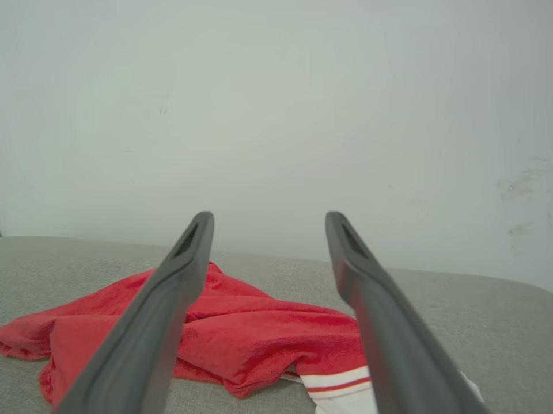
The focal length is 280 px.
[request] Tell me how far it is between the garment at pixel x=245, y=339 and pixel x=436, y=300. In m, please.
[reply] 0.28 meters
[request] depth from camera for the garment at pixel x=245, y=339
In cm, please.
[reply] 24 centimeters
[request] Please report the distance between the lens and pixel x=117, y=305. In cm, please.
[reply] 34 centimeters
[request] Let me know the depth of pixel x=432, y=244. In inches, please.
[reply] 24 inches
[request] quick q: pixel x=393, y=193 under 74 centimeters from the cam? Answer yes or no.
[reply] Yes
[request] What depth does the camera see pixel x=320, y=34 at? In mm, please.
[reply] 518 millimeters
